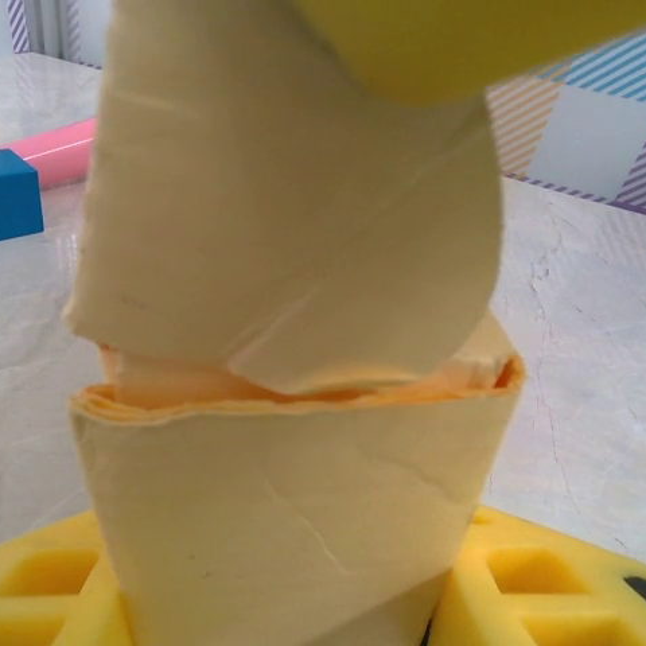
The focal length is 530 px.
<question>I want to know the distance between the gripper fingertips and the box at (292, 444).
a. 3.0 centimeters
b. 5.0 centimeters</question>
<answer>b.</answer>
